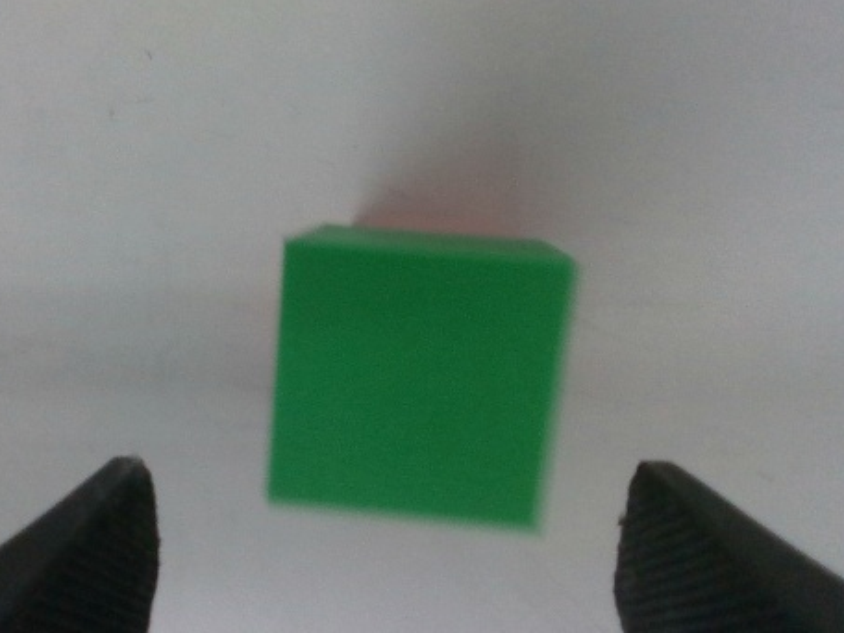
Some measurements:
how far till the fingertips are even with the green cube at 419,374
I need it in m.
=> 0.038 m
Tell me the horizontal and vertical moves to align the end effector with the green cube at 419,374. I need it in m.
=> right by 0.007 m, up by 0.005 m
